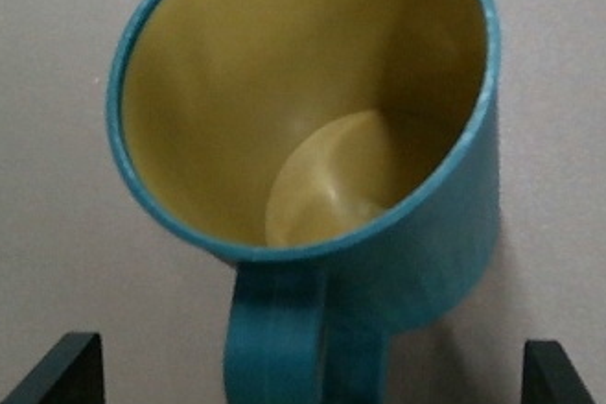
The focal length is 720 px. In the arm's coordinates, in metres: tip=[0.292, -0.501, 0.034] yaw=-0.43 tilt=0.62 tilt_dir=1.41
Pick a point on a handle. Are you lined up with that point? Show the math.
Handle: at (299, 368)
Where the gripper would land if it went straight down: (314, 377)
Error right in the image ~ 0.008 m (measured in the arm's xy plane; from this camera angle, the point appears left of the landing spot)
Error up in the image ~ -0.004 m
Image right, in the arm's axes = (cos(yaw), sin(yaw)) = (cos(-0.43), sin(-0.43)) = (0.909, -0.417)
Image up, in the arm's axes = (-sin(yaw), cos(yaw)) = (0.417, 0.909)
Move = error right * image right + error up * image up = 0.008 * (0.909, -0.417) + (-0.004) * (0.417, 0.909) = (0.006, -0.007) m
Target = tip + move = (0.292, -0.501) + (0.006, -0.007) = (0.298, -0.508) m
Length of the move = sqrt(0.006**2 + (-0.007)**2) = 0.009 m
Lined up (within 0.02 m)? 0.009 < 0.02, so yes
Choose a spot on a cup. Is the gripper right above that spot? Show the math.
Cup: at (303, 85)
Where the gripper would land if it went straight down: (314, 377)
Error right in the image ~ -0.008 m
Error up in the image ~ 0.087 m
Image right, in the arm's axes = (cos(yaw), sin(yaw)) = (cos(-0.43), sin(-0.43)) = (0.909, -0.417)
Image up, in the arm's axes = (-sin(yaw), cos(yaw)) = (0.417, 0.909)
Move = error right * image right + error up * image up = -0.008 * (0.909, -0.417) + 0.087 * (0.417, 0.909) = (0.029, 0.082) m
Target = tip + move = (0.292, -0.501) + (0.029, 0.082) = (0.321, -0.419) m
Length of the move = sqrt(0.029**2 + 0.082**2) = 0.087 m
Lined up (within 0.02 m)? 0.087 >= 0.02, so no
